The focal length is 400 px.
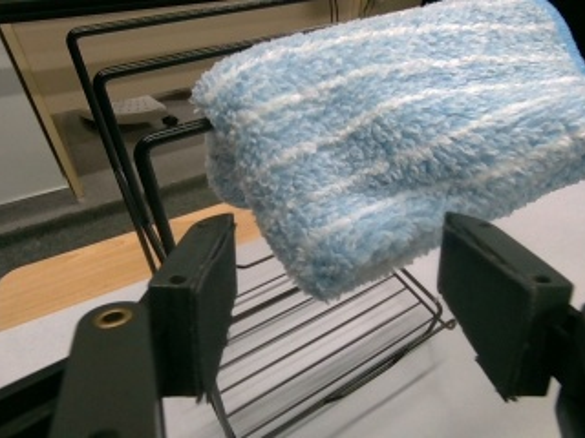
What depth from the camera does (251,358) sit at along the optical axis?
0.345m

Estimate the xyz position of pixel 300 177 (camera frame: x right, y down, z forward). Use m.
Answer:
(0.003, -0.013, 0.126)

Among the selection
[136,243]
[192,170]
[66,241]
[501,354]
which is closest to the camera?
[501,354]

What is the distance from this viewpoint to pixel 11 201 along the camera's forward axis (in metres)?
1.278

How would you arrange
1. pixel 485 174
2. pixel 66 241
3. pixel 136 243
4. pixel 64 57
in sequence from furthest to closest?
pixel 66 241, pixel 64 57, pixel 136 243, pixel 485 174

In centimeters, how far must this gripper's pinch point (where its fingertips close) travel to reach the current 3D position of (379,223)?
2.0

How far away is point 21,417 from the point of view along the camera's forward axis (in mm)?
61

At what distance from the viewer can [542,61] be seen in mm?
145

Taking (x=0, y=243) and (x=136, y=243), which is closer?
(x=136, y=243)

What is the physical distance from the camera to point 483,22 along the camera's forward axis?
149mm

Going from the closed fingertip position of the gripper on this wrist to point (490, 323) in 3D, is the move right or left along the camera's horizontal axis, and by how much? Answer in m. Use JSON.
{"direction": "right", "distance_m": 0.029}

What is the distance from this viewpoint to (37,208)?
133.1cm

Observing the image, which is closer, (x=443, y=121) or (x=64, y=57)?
(x=443, y=121)

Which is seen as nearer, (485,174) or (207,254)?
(207,254)

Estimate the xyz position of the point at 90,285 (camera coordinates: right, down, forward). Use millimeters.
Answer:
(-212, 70, 416)

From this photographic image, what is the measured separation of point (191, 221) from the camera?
49.1 cm

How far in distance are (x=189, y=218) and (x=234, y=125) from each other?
15.26 inches

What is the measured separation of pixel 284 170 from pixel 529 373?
0.274ft

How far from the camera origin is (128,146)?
1653 mm

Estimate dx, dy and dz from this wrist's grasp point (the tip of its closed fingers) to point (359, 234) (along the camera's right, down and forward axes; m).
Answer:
(0.010, -0.003, 0.008)

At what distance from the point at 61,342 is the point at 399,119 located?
355 mm

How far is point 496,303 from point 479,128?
71mm

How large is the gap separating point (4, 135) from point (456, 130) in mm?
1376

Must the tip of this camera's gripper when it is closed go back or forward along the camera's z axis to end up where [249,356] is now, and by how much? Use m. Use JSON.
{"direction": "forward", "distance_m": 0.232}

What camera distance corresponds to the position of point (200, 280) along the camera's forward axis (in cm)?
7.3

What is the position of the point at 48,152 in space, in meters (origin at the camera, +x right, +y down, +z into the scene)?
(-0.766, -0.210, 1.246)

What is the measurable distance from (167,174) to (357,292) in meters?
1.284
